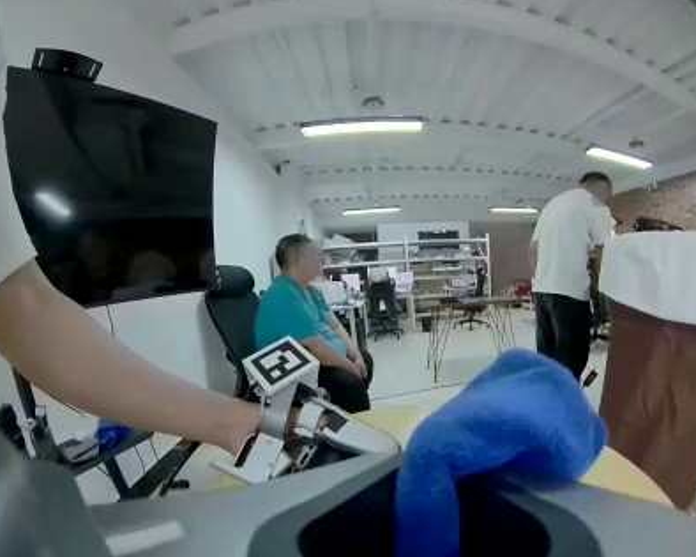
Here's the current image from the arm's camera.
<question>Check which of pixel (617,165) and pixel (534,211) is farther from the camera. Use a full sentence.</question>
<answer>Looking at pixel (617,165) and pixel (534,211), the one further back is pixel (534,211).</answer>
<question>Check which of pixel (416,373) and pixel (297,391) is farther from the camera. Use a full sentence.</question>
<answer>Looking at pixel (416,373) and pixel (297,391), the one further back is pixel (416,373).</answer>
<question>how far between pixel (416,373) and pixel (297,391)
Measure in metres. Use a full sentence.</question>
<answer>The vector from pixel (416,373) to pixel (297,391) has a length of 2.5 m.</answer>
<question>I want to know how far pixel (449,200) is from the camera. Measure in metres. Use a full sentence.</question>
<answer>In camera coordinates, pixel (449,200) has a depth of 4.8 m.</answer>
